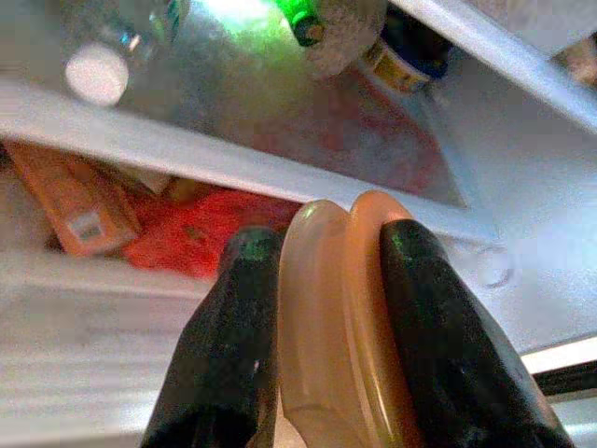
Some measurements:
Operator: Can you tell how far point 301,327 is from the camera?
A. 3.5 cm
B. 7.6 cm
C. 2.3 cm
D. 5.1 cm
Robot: B
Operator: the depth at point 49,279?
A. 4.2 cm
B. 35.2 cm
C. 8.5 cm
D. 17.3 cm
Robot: B
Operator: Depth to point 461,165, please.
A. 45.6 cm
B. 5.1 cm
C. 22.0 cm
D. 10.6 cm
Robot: A
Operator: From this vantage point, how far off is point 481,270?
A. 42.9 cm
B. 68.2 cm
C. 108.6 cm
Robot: A
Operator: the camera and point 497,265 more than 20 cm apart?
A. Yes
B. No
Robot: A
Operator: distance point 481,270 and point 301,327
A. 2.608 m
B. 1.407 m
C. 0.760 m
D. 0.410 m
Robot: D
